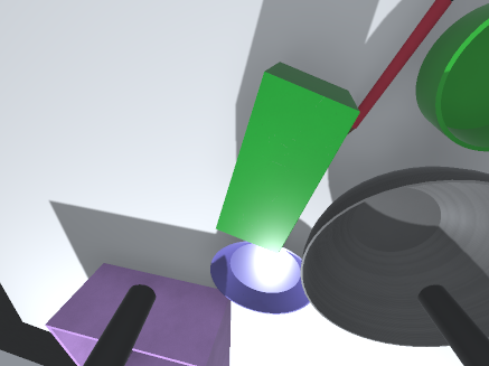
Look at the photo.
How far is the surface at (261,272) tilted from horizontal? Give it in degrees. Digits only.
0
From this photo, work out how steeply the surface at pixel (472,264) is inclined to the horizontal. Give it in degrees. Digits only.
52
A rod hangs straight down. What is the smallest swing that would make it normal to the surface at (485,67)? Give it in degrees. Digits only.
0
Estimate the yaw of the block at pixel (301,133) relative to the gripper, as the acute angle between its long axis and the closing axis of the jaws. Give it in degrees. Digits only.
71
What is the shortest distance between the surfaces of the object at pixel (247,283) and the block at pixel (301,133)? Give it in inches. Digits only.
1
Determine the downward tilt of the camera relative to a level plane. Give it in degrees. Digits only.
57
